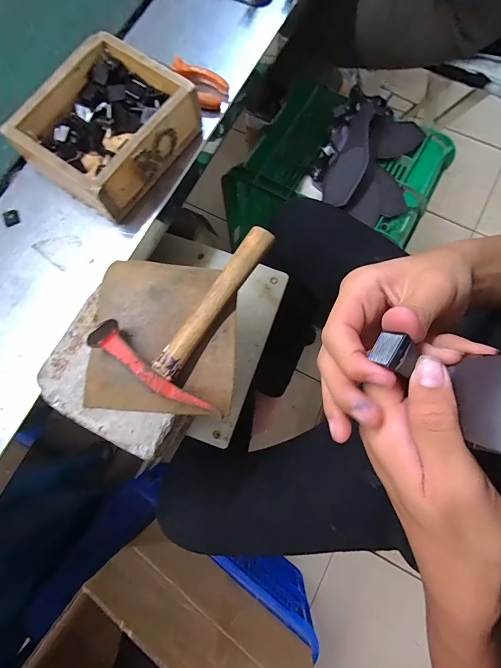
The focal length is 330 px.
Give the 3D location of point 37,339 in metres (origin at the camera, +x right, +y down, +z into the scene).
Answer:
(-0.249, 0.006, 0.386)

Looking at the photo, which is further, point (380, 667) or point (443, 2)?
point (380, 667)

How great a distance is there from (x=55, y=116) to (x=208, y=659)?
783mm

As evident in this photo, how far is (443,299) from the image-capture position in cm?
18.6

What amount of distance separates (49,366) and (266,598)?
0.75 metres

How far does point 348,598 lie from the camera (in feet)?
3.54

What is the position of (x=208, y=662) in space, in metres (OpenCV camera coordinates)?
(-0.062, 0.490, 0.490)

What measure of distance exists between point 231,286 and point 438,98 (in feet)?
2.84

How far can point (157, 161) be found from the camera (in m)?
0.41

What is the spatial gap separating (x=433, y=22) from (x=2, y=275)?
0.85 metres

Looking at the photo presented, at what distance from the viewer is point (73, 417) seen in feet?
1.10

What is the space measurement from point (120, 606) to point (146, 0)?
90.8 centimetres

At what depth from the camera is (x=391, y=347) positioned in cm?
17.0

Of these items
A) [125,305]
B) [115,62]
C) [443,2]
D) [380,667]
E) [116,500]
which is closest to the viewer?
[125,305]

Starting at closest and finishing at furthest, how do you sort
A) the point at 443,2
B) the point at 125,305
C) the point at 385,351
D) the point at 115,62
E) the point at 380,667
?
the point at 385,351 < the point at 125,305 < the point at 115,62 < the point at 443,2 < the point at 380,667

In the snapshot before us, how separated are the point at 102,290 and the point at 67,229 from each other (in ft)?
0.40

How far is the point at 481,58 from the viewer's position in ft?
2.20

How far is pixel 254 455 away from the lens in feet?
1.78

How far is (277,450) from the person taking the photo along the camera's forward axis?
0.54m

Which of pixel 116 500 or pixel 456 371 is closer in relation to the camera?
pixel 456 371

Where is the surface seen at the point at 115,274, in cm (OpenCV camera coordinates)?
(-15.2, -6.6, 37.2)

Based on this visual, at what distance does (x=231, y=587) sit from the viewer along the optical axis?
2.335ft

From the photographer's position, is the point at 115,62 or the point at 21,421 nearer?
the point at 21,421
